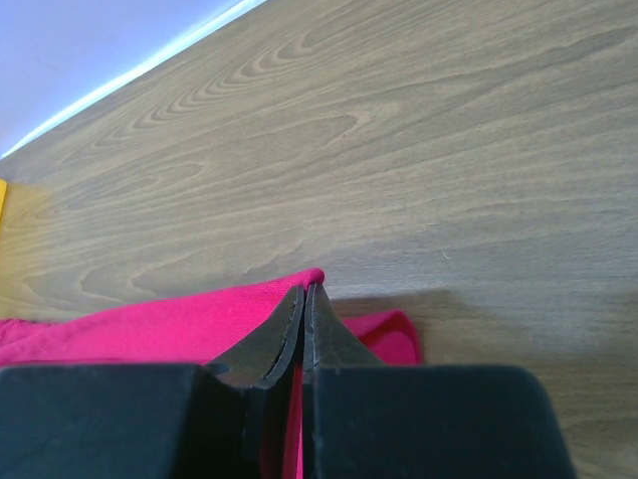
Measured from the camera, the red hem near (179, 325) is 255 millimetres away.
Between the spot at (178, 193) and the spot at (401, 49), the one lying at greater depth is the spot at (178, 193).
The spot at (459, 278) is at a depth of 184 millimetres.
Of the spot at (165, 143) and the spot at (578, 314), the one farther from the camera is the spot at (165, 143).
From the viewpoint of this photo, the spot at (582, 336) is 151 millimetres away.
The spot at (603, 189) lies at roughly 157 millimetres from the camera.
Measured in 3D, the distance from the spot at (578, 314) to the red hem near (179, 325) is 218 millimetres.
